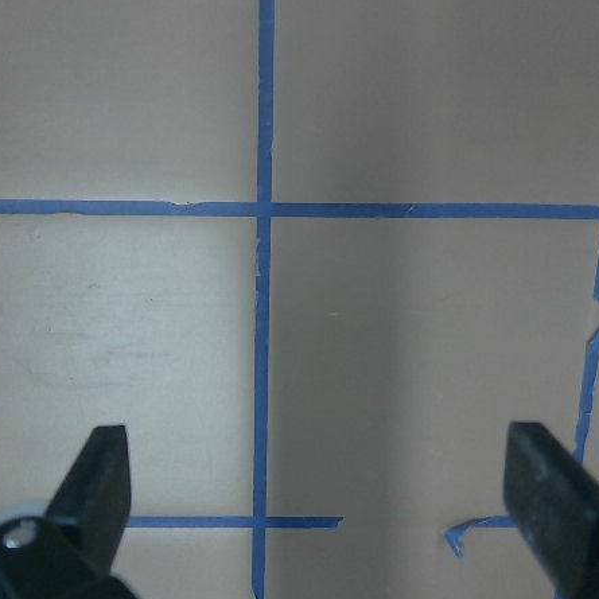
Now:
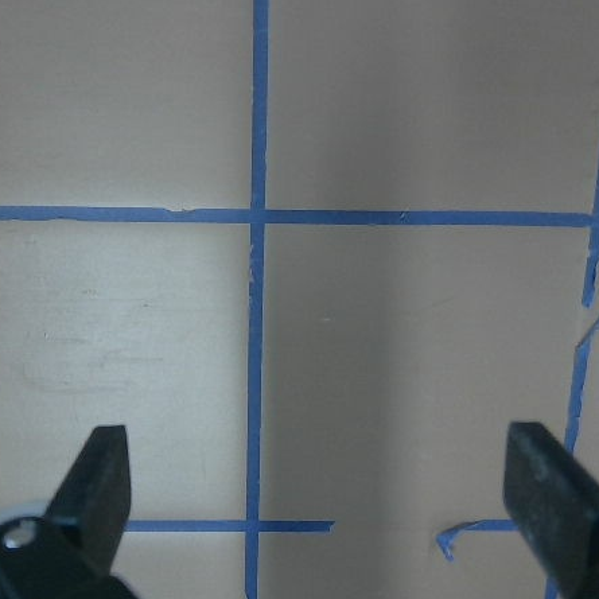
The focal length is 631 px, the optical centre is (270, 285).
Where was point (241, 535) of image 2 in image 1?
[248, 531]
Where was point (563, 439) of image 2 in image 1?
[572, 436]
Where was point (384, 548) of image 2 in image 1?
[392, 544]
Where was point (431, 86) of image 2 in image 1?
[440, 77]
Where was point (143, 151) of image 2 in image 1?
[148, 144]
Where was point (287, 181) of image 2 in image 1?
[294, 173]
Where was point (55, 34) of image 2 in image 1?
[59, 25]
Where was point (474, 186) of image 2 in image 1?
[484, 178]
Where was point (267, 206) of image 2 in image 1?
[273, 199]
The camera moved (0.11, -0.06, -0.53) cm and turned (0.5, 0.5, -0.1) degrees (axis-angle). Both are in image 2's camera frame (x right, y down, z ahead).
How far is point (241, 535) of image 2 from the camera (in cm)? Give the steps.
In image 1: (248, 531)
Lens distortion: small
Without the rotation = (248, 531) rotated by (-0.5, -0.5, 0.1) degrees = (242, 537)
Parallax in y = 537 − 535 = 2 px, too small to triangulate
Depth ≈ 48.7 cm
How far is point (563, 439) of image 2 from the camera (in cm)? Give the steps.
In image 1: (572, 436)
Lens distortion: small
Without the rotation = (572, 436) rotated by (-0.5, -0.5, 0.1) degrees = (566, 442)
Parallax in x = 566 − 563 = 3 px, too small to triangulate
Depth ≈ 47.7 cm
